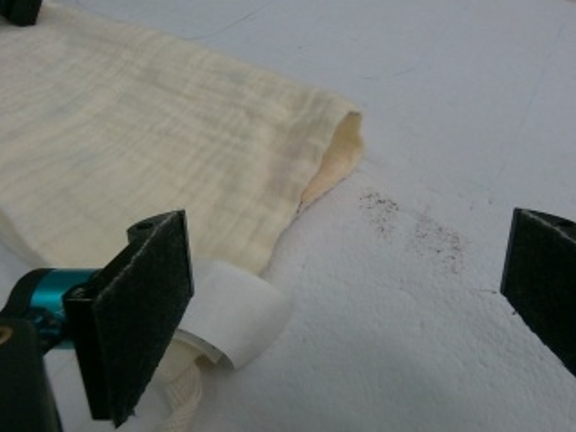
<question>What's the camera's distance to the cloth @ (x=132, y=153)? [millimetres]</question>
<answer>That's 197 mm.</answer>
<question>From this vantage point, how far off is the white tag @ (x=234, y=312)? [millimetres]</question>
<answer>131 mm from the camera.</answer>
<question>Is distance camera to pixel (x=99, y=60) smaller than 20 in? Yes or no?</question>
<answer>Yes</answer>
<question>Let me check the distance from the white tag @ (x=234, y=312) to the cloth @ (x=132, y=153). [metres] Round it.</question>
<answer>My estimate is 0.11 m.</answer>
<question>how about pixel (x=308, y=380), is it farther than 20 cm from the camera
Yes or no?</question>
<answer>No</answer>
